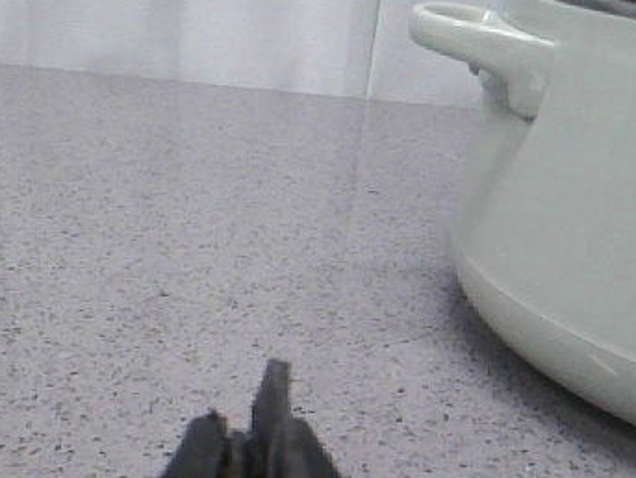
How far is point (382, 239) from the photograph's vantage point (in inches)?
18.30

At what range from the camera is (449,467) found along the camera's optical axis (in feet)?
0.917

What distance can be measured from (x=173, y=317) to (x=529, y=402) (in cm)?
13.8

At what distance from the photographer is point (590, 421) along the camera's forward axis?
0.316 meters

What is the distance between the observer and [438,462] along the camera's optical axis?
28.2 cm

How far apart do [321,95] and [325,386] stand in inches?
19.33

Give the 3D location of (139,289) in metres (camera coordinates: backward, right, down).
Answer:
(-0.376, -0.075, 0.021)

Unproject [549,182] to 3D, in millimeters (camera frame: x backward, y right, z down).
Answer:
(-298, 74, -18)

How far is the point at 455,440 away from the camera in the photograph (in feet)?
0.969

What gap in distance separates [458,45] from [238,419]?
14.1 cm

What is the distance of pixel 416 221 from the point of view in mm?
498

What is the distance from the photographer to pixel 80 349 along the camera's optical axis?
323 millimetres

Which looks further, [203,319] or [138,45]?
[138,45]

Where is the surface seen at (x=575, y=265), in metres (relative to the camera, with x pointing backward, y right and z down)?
(-0.290, 0.080, 0.009)

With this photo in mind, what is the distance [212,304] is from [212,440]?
0.850 ft

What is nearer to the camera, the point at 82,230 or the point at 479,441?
the point at 479,441

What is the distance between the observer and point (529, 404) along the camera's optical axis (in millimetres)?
321

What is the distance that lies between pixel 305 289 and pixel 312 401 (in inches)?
3.67

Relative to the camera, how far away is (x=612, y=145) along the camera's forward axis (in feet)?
0.908

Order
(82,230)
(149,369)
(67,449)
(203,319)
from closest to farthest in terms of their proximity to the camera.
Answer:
(67,449) < (149,369) < (203,319) < (82,230)

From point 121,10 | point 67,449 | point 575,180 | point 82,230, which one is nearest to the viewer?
point 67,449

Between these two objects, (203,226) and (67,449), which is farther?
(203,226)

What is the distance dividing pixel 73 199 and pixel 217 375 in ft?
0.638
